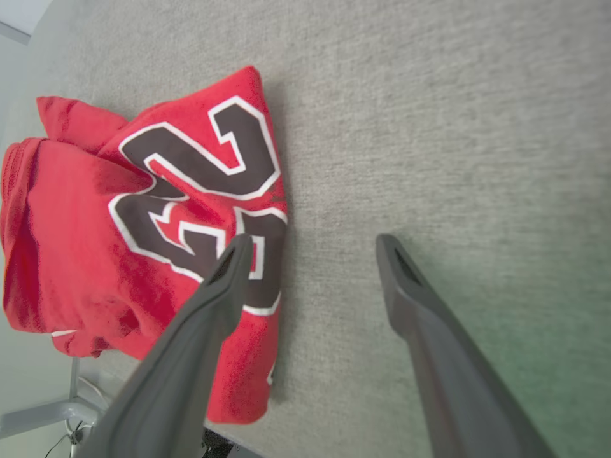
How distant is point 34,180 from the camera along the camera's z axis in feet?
0.61

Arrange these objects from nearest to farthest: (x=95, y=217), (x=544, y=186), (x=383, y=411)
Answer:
(x=544, y=186) < (x=383, y=411) < (x=95, y=217)

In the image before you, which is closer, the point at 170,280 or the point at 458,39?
the point at 458,39

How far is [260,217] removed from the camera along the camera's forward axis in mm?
128

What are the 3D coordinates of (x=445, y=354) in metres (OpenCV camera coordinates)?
(0.030, 0.027, 0.067)

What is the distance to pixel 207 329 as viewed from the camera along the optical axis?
0.243 feet

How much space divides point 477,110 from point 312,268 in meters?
0.08

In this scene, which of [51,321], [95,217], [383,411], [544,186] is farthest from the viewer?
[51,321]

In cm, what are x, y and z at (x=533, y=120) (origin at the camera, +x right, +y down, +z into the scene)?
(6.5, -3.1, 8.6)

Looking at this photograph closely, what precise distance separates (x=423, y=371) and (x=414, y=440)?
5.3 centimetres

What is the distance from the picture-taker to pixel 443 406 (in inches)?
2.40

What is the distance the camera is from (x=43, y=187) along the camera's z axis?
17.9 centimetres

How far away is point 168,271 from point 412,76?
0.415ft

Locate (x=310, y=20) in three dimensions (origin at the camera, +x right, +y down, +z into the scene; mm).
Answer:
(2, -88, 130)

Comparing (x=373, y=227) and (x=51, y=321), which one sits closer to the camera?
(x=373, y=227)

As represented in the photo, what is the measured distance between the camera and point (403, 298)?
8.1cm

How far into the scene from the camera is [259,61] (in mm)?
144

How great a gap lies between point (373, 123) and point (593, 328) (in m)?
0.09

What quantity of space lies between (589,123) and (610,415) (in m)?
0.08

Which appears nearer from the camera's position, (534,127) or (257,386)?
(534,127)

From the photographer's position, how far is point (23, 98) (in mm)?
396

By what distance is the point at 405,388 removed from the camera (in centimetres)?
10.6

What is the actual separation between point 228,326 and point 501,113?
0.327 feet
